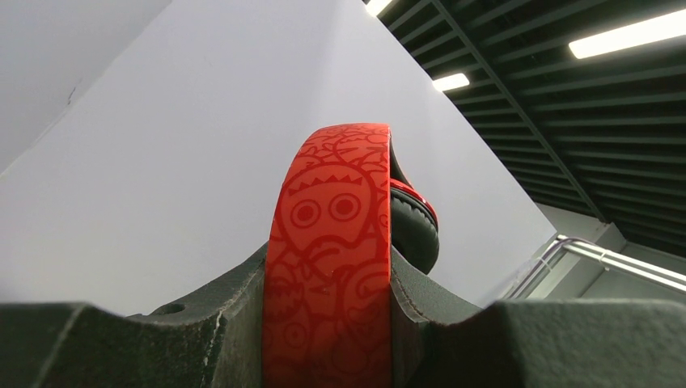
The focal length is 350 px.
### Can you tell how far the surface at (629, 133) is from the camera?
80.6 inches

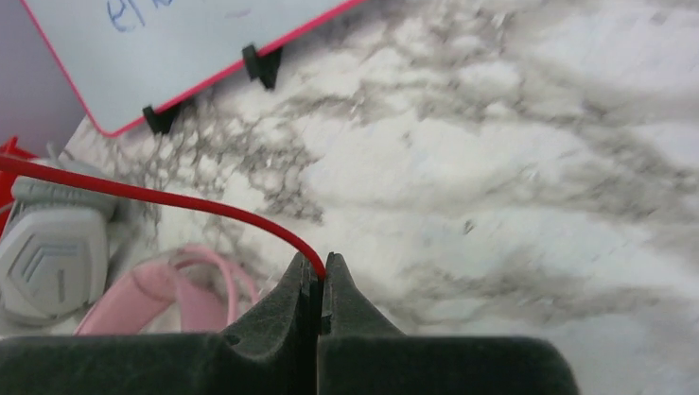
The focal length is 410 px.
### Can you tell how far the surface at (606, 111) is from the camera?
8.8 inches

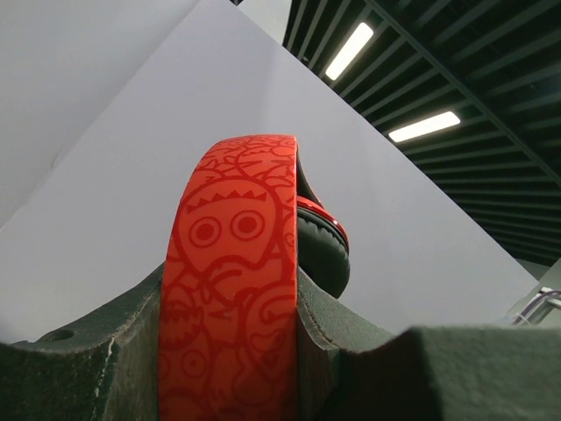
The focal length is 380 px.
### Can you tell how far the surface at (100, 97) is from the camera?
31.0 inches

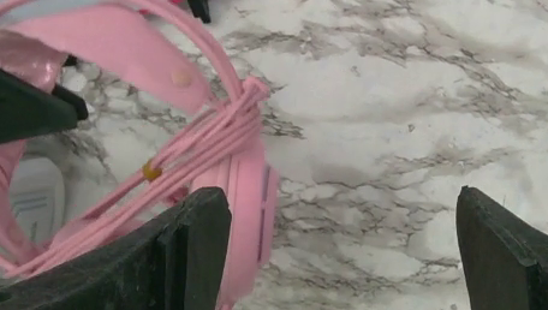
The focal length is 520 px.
### Can you tell how far the surface at (290, 42) is from the camera?
21.0 inches

